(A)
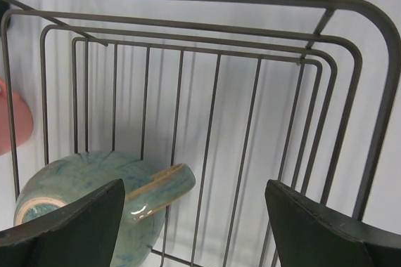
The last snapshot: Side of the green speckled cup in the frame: left.
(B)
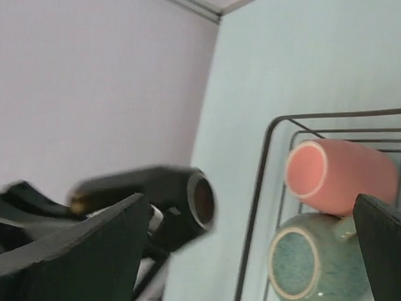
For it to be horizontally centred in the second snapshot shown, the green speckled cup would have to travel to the left.
